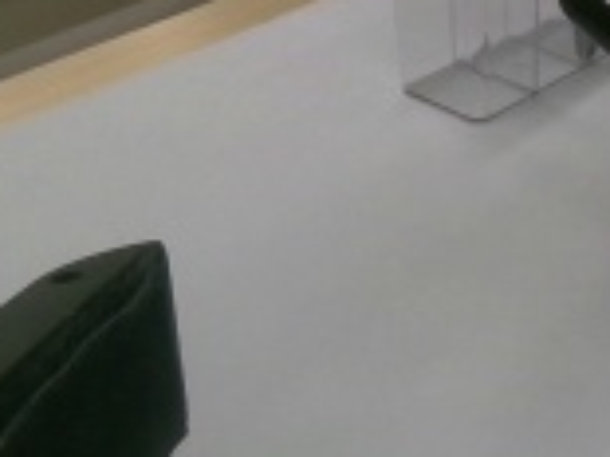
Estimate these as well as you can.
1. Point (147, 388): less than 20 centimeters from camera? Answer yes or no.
yes
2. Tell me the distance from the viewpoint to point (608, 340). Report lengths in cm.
Looks like 27.9 centimeters.
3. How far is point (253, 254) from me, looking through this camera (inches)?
Somewhere near 13.7 inches.
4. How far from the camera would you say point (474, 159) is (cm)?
Roughly 38.2 centimeters from the viewpoint.
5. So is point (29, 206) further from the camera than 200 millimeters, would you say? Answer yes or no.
yes
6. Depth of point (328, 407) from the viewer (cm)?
It's roughly 27.7 centimeters from the lens.
